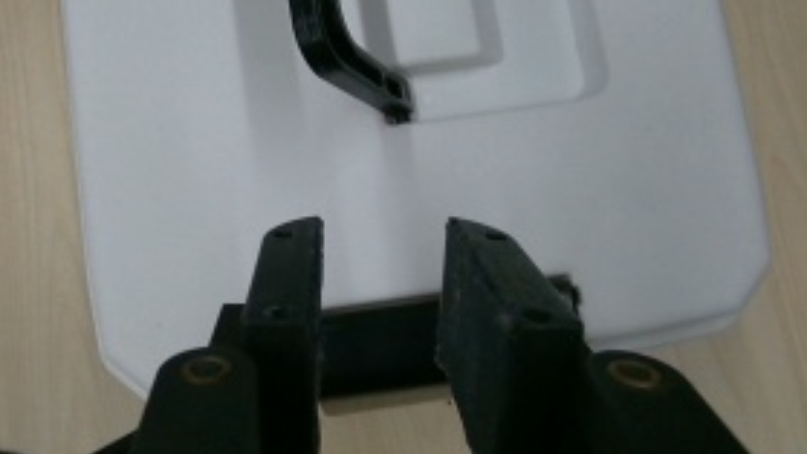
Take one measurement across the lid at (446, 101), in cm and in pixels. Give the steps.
Physical span ≈ 17.8 cm
Edges: (77, 138), (733, 74)
Apparent span = √((733 − 77)² + (138 − 74)²) = 659 px
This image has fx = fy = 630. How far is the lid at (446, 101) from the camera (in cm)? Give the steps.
Depth = focal length × physical span / apparent span = 630 × 17.8 / 659 = 17.0 cm
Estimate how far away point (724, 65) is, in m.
0.169
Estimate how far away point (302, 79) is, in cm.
16.6
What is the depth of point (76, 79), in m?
0.173
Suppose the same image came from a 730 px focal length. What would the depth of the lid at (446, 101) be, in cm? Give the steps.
Depth = focal length × physical span / apparent span = 730 × 17.8 / 659 = 19.7 cm
